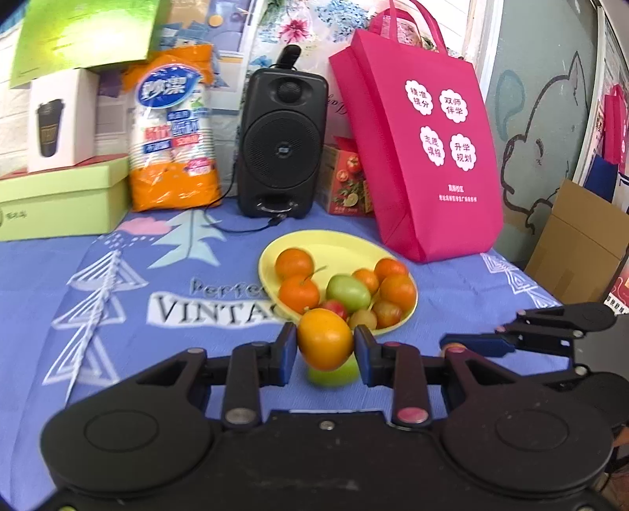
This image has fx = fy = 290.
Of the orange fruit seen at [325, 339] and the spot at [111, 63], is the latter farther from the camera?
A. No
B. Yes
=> B
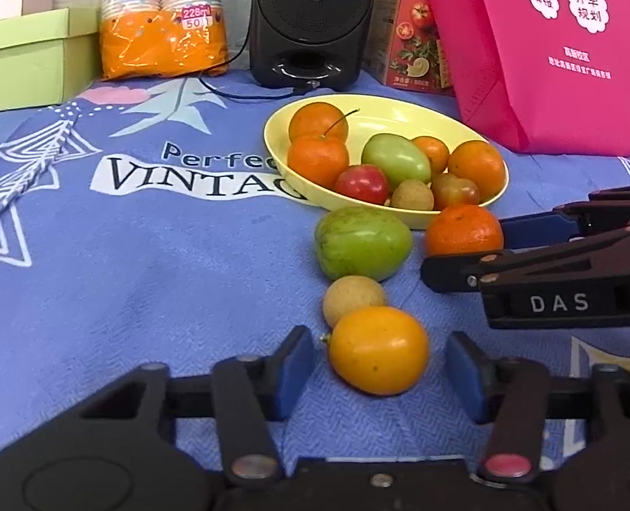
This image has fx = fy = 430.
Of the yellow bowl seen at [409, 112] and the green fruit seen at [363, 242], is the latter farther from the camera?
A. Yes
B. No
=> B
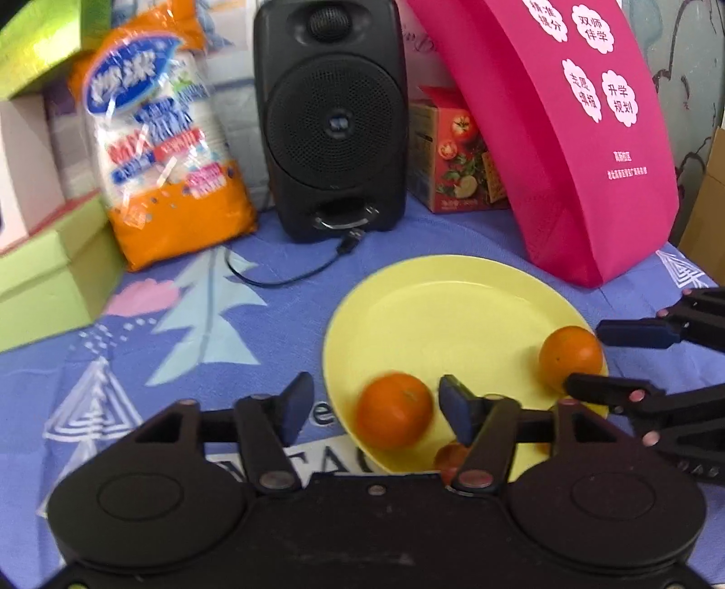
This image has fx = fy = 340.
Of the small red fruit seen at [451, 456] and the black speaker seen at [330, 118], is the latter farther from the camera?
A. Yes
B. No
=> A
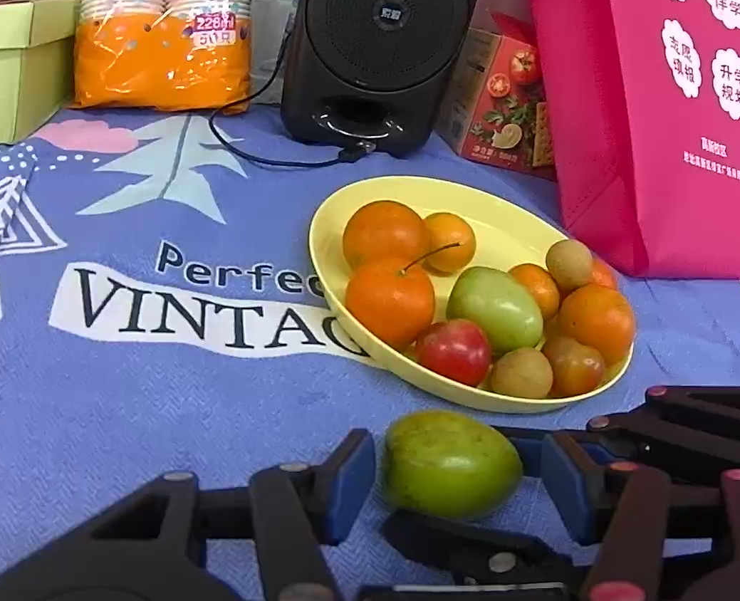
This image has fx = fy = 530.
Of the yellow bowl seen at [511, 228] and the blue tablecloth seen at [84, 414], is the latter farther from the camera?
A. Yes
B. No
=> B
